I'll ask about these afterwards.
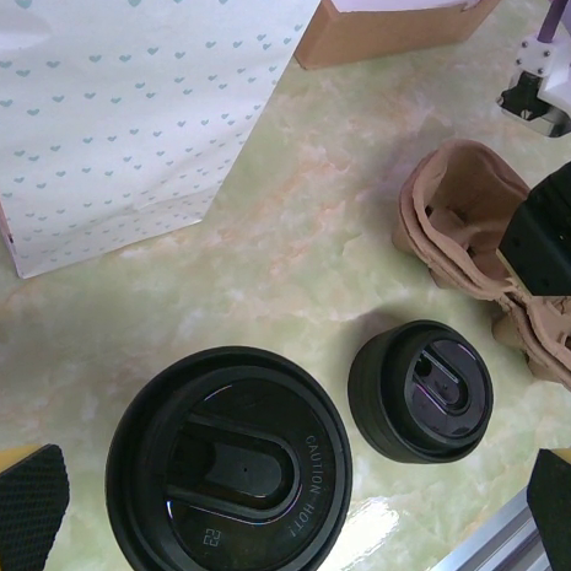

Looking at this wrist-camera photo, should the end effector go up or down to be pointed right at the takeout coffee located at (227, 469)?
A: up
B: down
B

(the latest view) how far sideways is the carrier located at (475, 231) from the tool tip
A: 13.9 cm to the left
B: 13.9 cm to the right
B

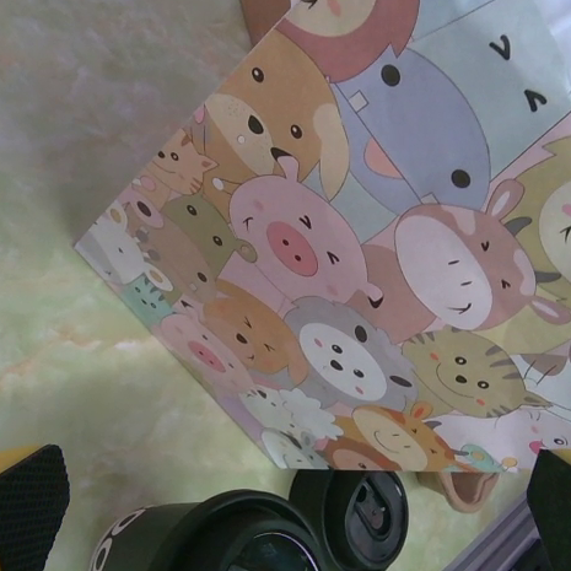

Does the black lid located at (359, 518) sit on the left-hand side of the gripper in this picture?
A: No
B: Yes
A

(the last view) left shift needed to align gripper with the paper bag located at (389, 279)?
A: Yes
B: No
B

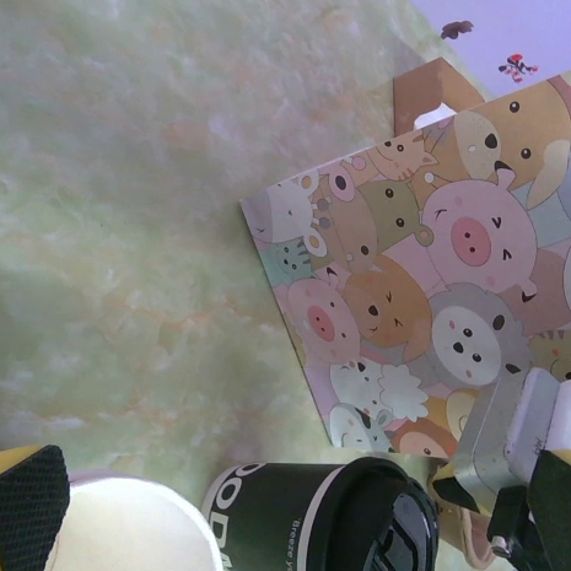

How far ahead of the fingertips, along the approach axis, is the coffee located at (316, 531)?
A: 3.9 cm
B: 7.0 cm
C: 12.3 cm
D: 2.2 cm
B

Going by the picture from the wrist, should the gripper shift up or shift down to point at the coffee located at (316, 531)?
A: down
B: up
A

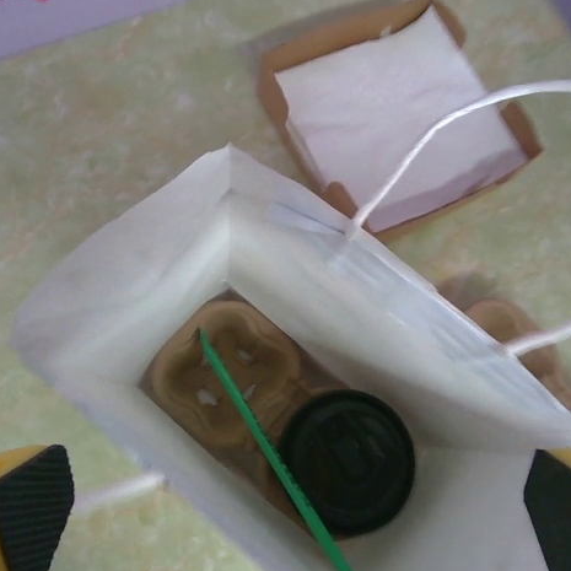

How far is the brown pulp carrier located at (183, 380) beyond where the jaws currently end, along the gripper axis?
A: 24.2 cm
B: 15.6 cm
A

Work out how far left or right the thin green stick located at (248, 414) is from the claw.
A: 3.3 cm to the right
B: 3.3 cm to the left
B

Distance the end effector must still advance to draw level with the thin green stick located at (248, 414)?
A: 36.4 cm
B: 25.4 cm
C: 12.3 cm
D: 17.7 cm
D

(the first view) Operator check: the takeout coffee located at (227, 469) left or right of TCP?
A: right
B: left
B

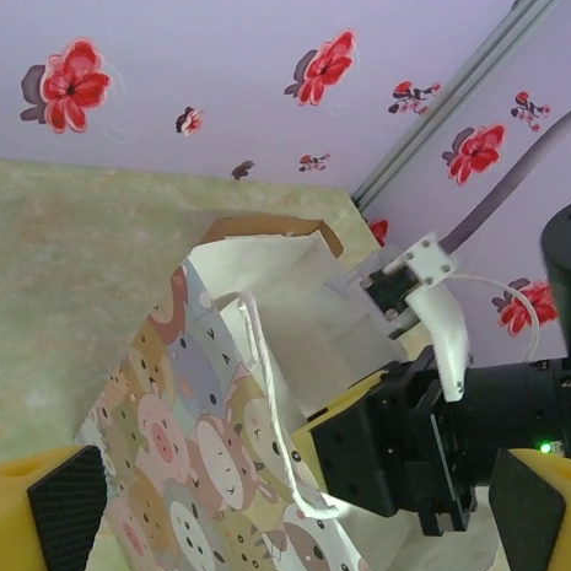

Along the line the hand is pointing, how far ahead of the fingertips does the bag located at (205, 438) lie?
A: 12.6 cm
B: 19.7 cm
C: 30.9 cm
A

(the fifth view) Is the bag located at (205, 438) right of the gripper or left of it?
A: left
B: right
A

